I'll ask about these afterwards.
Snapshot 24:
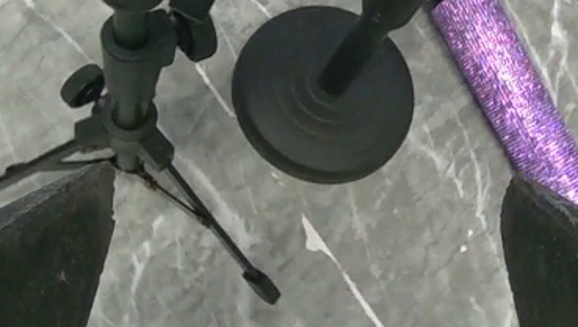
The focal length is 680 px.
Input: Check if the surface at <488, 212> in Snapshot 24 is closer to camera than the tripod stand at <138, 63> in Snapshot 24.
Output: no
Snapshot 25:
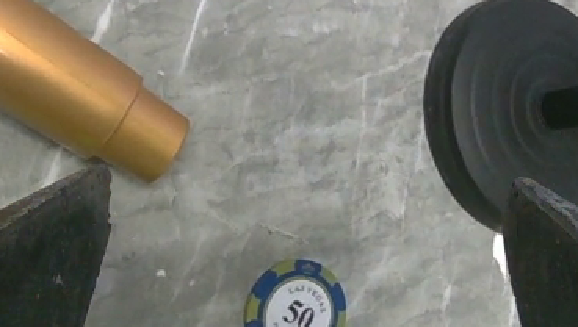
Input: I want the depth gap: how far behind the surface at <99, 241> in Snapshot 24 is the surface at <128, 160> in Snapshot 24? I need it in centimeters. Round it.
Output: 19 cm
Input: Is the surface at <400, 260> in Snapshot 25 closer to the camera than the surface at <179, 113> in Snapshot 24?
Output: yes
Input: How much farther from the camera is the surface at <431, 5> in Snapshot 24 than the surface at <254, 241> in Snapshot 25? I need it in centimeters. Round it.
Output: 17 cm
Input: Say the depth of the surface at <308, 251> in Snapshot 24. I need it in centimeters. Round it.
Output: 38 cm
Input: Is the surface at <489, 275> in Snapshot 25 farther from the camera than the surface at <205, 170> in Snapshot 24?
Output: no
